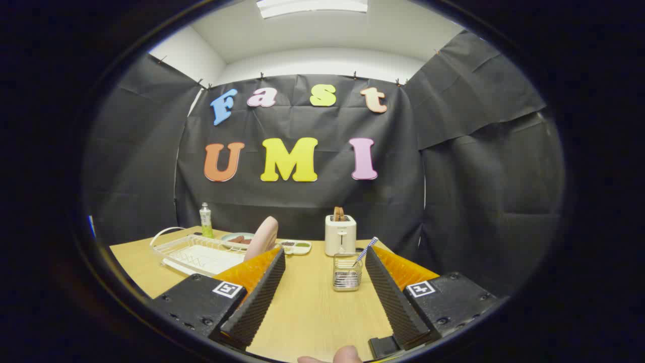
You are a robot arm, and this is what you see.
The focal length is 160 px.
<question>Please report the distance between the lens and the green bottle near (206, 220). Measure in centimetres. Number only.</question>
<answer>61.0</answer>
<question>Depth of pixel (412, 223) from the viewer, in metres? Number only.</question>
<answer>0.947</answer>
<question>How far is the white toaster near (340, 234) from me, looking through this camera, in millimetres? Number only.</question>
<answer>596</answer>
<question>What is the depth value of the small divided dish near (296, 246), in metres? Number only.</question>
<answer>0.677</answer>
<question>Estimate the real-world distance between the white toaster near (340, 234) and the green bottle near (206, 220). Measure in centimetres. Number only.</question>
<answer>64.0</answer>
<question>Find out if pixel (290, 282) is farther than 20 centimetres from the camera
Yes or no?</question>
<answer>Yes</answer>
